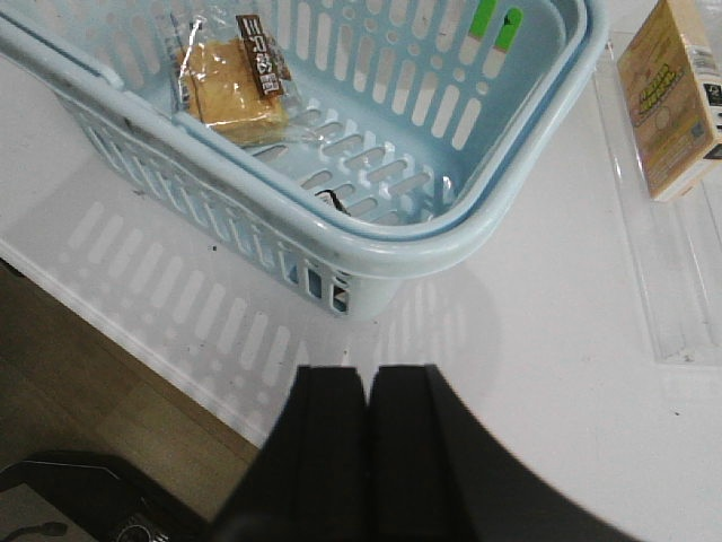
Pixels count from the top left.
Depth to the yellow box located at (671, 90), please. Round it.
0.45 m or so.
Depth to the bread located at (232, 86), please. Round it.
0.42 m or so.
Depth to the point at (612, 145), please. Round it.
0.50 m or so.
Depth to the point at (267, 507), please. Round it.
0.07 m or so.
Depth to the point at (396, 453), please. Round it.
0.09 m or so.
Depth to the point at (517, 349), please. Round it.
0.41 m or so.
